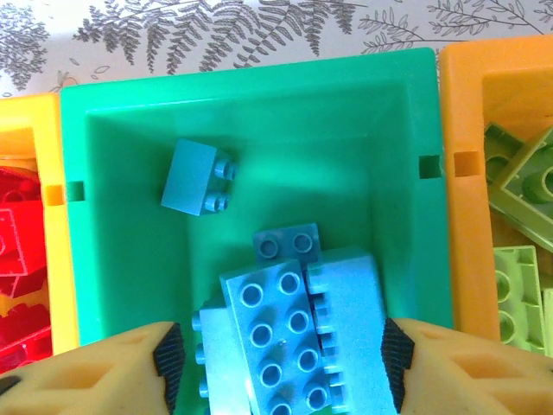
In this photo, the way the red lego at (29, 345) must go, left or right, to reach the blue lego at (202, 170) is right.
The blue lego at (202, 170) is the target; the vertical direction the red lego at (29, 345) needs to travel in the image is up.
